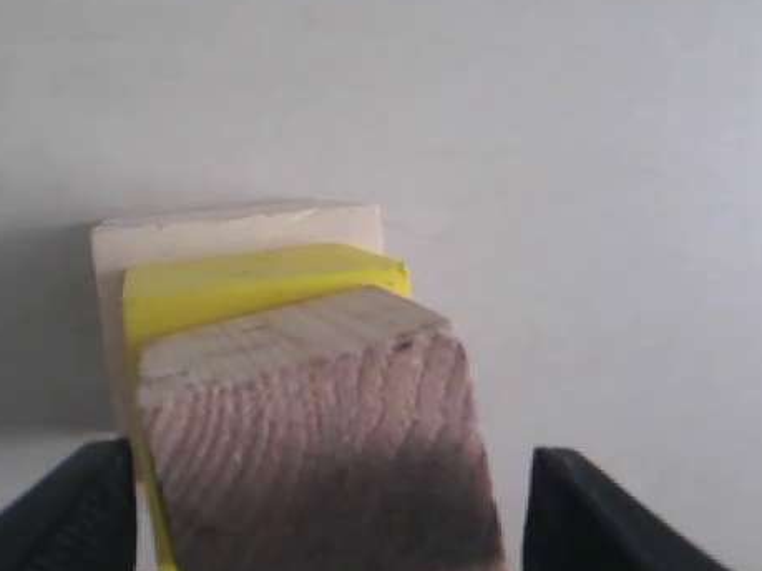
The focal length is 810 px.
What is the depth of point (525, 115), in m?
0.316
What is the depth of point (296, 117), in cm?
29.8
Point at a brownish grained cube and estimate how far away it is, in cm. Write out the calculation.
Location: (319, 452)
Edges: (172, 530), (483, 453)
Size in the image = √((483 - 172)² + (530 - 453)²) = 320 px
Real size ≈ 4.6 cm
Distance from the camera = focal length · real size / size in the image = 810 · 4.6 / 320 = 11.6 cm
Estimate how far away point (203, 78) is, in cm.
29.0
